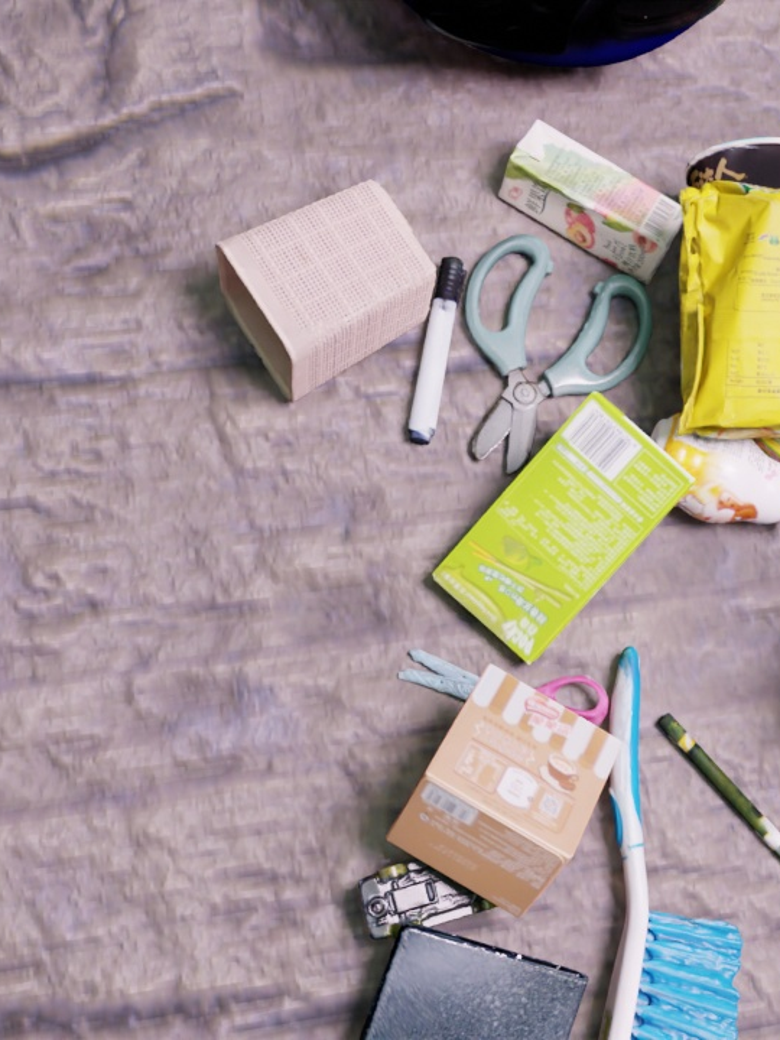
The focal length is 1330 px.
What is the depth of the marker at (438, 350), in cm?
87.9
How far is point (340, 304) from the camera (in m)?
0.797
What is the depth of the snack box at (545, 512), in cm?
82.8
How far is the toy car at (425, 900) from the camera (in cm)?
78.9
